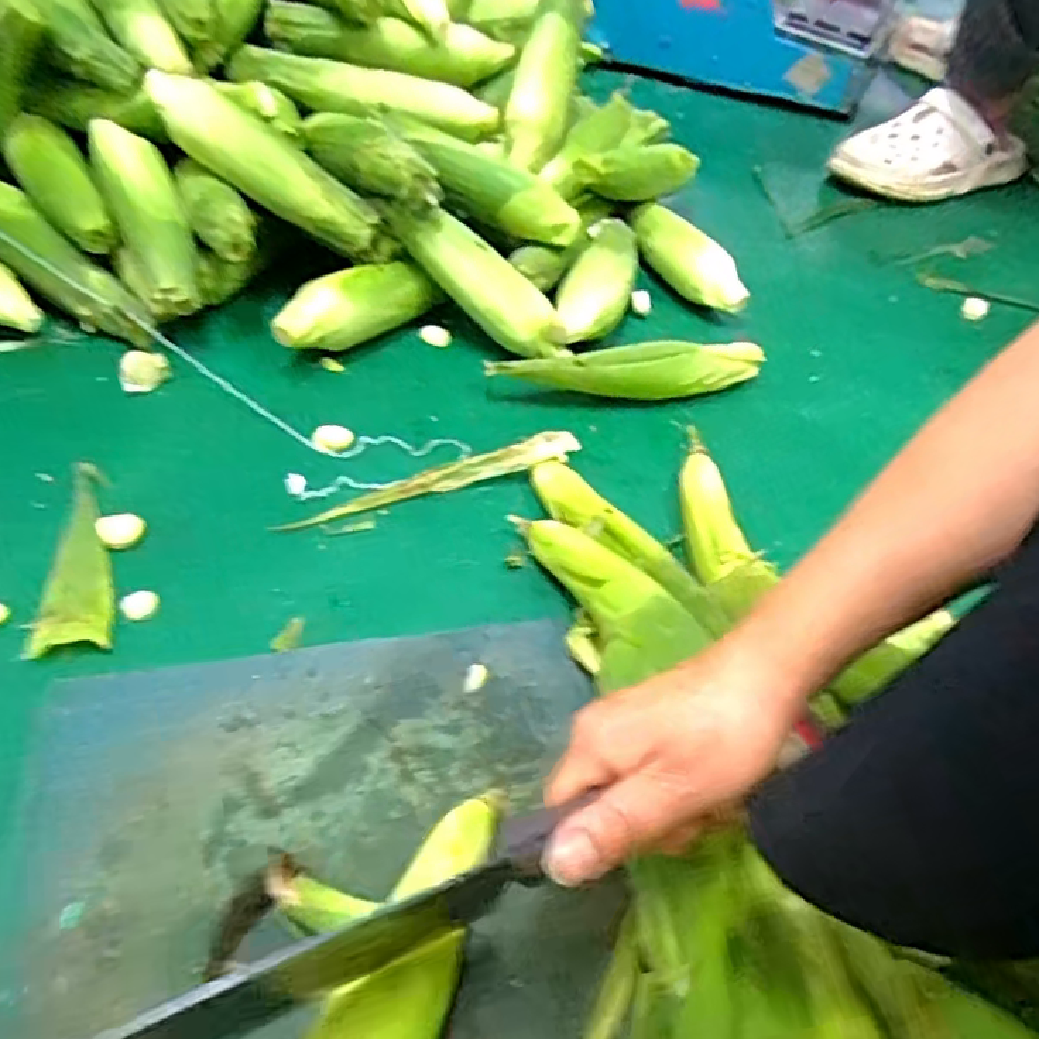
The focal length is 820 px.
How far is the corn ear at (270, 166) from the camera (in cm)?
71.6
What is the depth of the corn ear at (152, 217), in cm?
71.2
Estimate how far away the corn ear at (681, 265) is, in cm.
84.0
